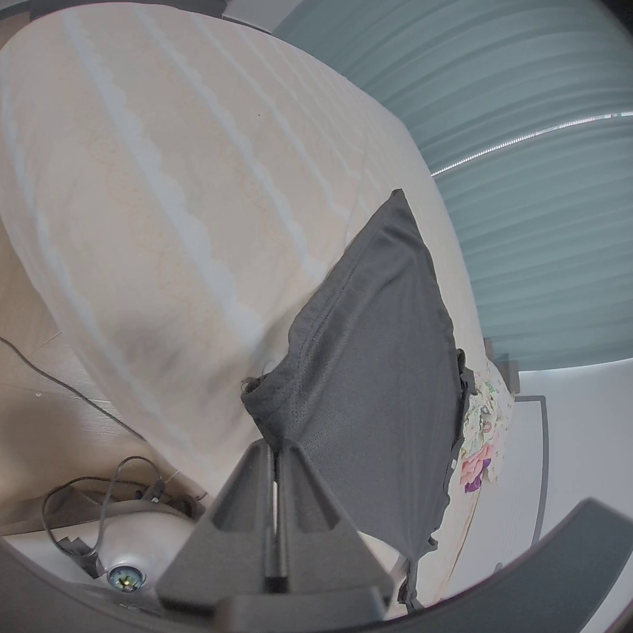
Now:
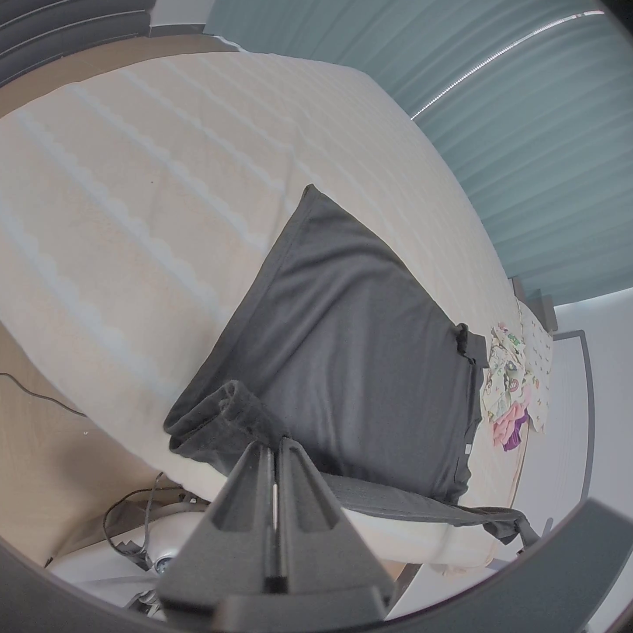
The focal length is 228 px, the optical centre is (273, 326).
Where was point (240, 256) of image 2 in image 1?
[327, 217]
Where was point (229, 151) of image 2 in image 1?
[319, 130]
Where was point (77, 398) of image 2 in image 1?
[97, 301]
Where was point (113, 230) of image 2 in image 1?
[217, 130]
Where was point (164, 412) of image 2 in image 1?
[231, 351]
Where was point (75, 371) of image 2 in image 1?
[117, 256]
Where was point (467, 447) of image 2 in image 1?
[447, 477]
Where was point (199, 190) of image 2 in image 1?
[297, 145]
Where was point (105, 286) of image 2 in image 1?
[197, 173]
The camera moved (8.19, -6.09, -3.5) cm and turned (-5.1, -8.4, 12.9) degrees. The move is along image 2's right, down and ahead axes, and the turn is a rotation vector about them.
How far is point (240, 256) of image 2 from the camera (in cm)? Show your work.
Same point in image 1: (327, 217)
Lens distortion: too large to triangulate
Depth ~ 21.1 cm
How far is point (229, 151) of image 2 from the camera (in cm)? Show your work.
Same point in image 1: (319, 130)
Lens distortion: too large to triangulate
Depth ~ 22.8 cm
